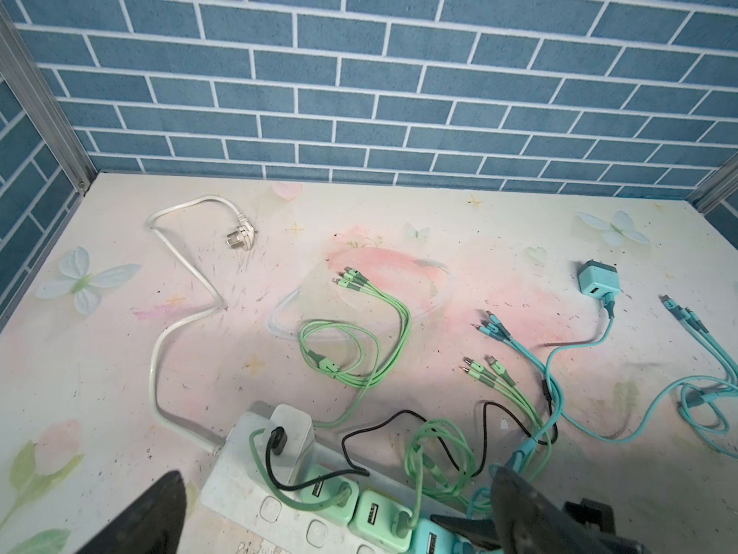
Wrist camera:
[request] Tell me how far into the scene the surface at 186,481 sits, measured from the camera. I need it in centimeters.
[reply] Its depth is about 26.0 centimeters.
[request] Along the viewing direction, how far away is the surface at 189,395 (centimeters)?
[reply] About 30.5 centimeters.
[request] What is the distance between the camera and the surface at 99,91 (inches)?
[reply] Depth: 17.6 inches.
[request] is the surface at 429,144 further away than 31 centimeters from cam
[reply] yes
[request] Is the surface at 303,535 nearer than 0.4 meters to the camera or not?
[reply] yes
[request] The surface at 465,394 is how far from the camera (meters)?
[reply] The depth is 0.363 meters.
